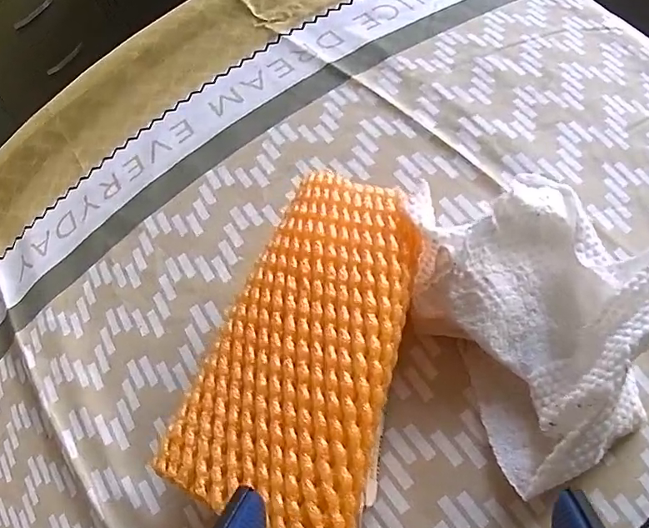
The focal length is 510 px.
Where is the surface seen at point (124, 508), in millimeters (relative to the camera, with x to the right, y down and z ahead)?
(-95, 104, 201)

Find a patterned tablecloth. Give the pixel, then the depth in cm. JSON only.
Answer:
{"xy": [496, 72], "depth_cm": 27.8}

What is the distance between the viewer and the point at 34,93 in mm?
1456

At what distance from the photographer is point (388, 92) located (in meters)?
0.284

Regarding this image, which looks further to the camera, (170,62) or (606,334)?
(170,62)

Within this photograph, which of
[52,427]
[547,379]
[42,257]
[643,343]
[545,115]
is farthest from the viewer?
[42,257]

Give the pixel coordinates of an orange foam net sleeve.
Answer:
[301,356]

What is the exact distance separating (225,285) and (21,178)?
20.0 cm

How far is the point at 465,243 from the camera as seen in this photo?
18.5cm

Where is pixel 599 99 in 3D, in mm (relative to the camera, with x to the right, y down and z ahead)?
(151, -102, 256)

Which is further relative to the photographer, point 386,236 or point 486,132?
point 486,132

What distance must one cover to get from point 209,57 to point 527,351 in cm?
28.2

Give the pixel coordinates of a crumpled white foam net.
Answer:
[546,314]

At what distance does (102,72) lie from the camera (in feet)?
1.072

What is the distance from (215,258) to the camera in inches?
9.97

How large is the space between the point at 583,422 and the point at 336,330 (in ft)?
0.300

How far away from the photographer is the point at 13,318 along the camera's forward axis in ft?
0.887

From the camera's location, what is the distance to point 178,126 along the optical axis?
0.309 m

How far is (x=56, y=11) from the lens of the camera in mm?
1325

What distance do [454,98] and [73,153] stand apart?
248mm
